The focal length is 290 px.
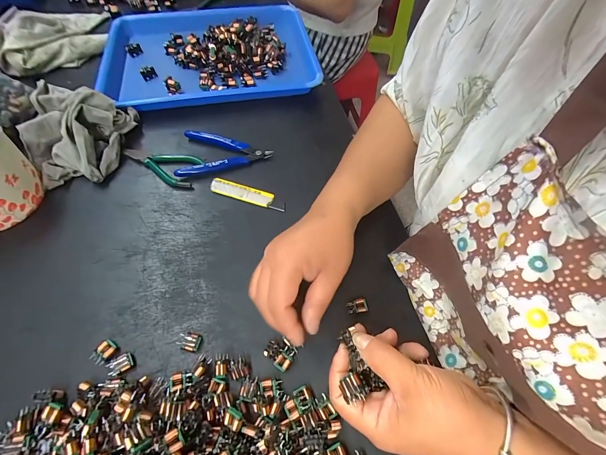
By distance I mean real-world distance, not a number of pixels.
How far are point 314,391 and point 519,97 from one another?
27.1cm

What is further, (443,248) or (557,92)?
(443,248)

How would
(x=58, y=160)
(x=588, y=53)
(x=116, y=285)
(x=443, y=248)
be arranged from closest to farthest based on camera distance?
(x=588, y=53)
(x=443, y=248)
(x=116, y=285)
(x=58, y=160)

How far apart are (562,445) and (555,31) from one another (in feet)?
0.816

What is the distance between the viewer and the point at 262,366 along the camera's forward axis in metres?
0.268

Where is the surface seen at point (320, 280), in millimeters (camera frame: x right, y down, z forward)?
(15, 45, 244)

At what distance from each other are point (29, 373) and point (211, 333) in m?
0.161

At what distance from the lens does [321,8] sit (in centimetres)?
60.0

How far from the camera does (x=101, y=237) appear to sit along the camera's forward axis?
0.322 metres

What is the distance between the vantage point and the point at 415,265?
11.01 inches

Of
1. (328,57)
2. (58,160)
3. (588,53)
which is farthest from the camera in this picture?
(328,57)

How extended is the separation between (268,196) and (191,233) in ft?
0.328

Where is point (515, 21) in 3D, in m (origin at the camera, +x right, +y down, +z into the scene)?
(0.135, -0.131, 0.183)

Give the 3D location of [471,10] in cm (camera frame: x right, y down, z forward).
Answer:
(11.7, -15.0, 20.0)

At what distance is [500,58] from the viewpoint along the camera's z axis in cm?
19.7

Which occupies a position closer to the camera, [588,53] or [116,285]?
[588,53]

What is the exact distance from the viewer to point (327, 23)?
0.673 metres

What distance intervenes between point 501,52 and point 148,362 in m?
0.375

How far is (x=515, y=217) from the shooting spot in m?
0.189

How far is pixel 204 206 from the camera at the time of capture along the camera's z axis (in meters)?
0.351

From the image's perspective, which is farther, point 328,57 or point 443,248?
point 328,57

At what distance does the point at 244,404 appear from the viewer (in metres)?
0.248

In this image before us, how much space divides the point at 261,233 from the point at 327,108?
0.754 ft
